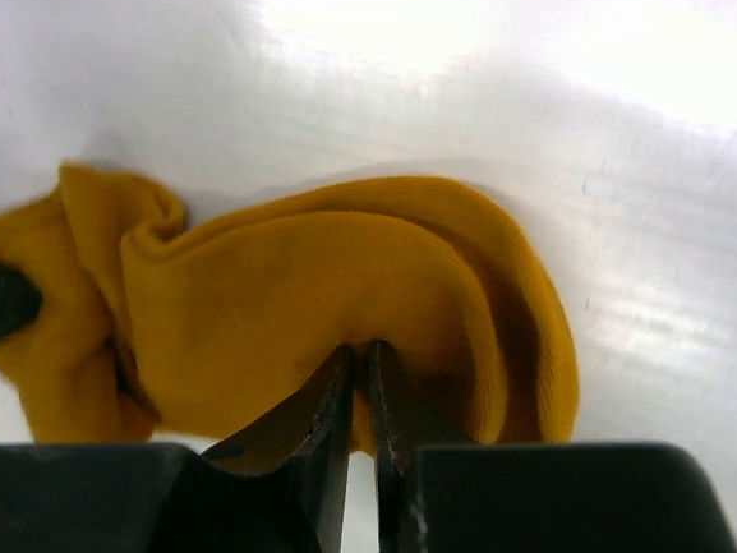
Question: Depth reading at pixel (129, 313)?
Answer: 6.0 in

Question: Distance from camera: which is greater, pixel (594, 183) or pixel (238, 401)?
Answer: pixel (238, 401)

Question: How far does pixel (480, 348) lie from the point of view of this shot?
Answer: 5.1 in

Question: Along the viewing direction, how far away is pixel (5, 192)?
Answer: 6.7 in

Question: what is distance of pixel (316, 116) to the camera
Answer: 5.4 in

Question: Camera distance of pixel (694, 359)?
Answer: 5.1 in

